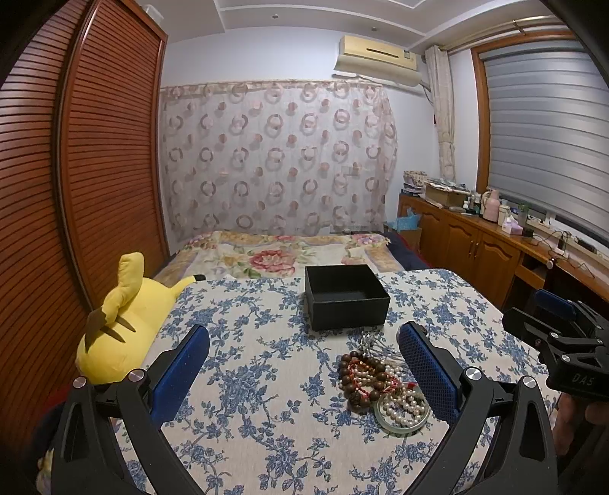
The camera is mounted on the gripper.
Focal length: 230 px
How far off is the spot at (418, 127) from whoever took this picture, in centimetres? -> 201.0 centimetres
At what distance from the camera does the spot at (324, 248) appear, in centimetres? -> 143.5 centimetres
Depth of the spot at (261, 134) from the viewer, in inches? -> 75.0 inches
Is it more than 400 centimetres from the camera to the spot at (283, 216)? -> No
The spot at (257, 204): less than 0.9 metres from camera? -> No
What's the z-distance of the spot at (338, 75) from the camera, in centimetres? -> 173.8 centimetres
